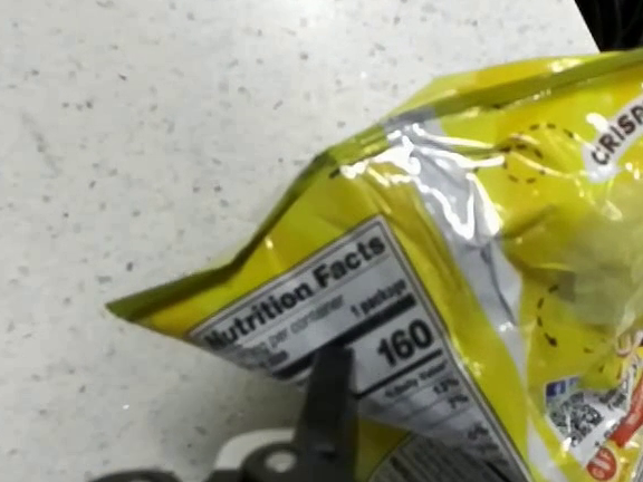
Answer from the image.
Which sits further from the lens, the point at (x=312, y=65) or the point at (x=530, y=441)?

point at (x=312, y=65)

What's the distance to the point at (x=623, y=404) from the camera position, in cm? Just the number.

17.7

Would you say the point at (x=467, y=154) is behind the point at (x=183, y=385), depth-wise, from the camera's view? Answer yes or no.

no

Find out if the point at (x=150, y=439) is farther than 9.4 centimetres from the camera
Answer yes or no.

yes

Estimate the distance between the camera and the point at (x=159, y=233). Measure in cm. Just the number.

23.1

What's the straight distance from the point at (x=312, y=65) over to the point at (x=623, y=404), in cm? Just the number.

13.0

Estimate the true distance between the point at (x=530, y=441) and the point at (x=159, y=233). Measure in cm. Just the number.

12.1

